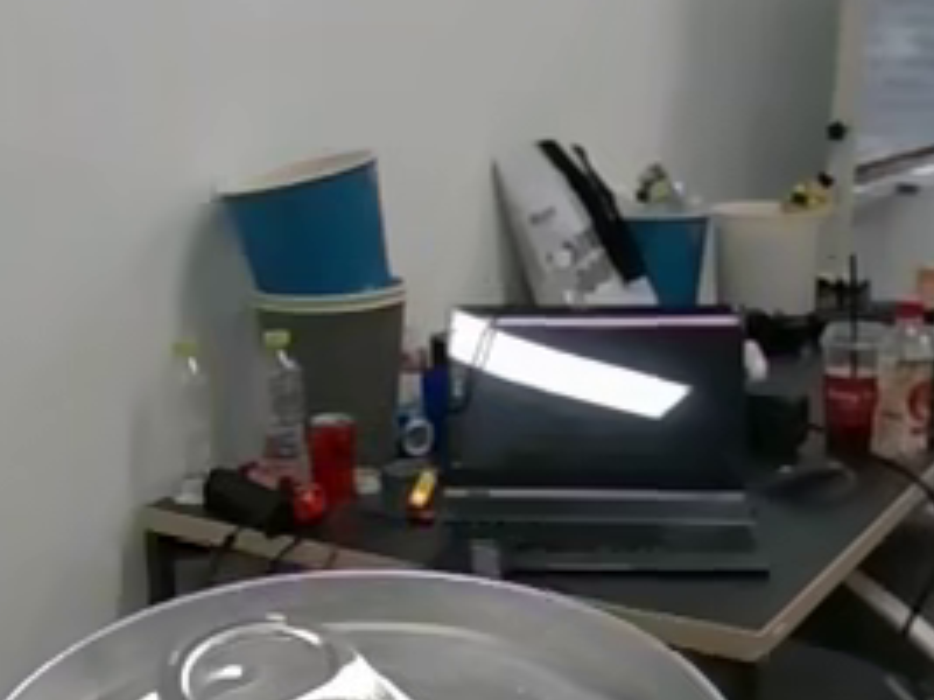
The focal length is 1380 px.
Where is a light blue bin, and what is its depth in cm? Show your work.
Position in the image: (316, 225)
Endpoints: (242, 241), (383, 218)
Size in the image = √((383 − 242)² + (241 − 218)²) = 143 px
True size ≈ 18.0 cm
Distance = focal length × true size / size in the image = 1380 × 18.0 / 143 = 173.7 cm
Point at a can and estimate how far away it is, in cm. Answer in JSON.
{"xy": [327, 442], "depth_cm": 167.5}
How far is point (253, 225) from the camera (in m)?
1.705
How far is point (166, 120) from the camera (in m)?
1.645
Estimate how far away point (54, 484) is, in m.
1.602
